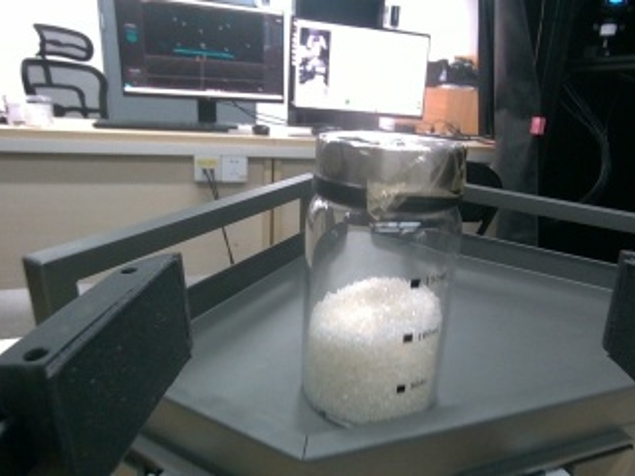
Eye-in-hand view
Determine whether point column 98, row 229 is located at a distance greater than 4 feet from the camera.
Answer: yep
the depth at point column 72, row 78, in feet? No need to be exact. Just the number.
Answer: 8
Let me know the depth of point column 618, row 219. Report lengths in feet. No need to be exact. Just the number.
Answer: 1
